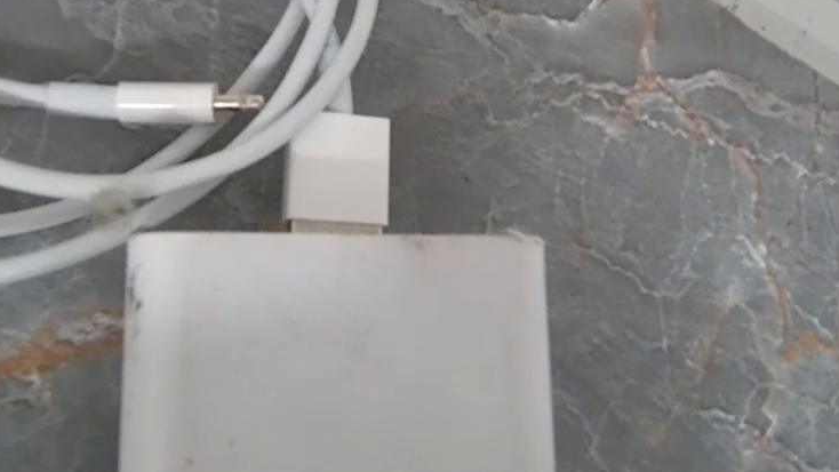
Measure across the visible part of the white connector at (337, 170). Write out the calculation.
Physical span ~ 1.3 cm
Edges: (285, 169), (387, 172)
Apparent span = sqrt((387 - 285)**2 + (172 - 169)**2) = 102 px
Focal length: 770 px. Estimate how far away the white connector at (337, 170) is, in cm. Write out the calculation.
Distance = focal length * physical span / apparent span = 770 * 1.3 / 102 = 9.8 cm
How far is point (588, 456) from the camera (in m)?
0.118
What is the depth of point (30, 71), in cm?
10.7
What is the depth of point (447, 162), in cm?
12.1
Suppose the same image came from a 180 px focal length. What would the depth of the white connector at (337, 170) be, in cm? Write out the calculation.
Distance = focal length * physical span / apparent span = 180 * 1.3 / 102 = 2.3 cm
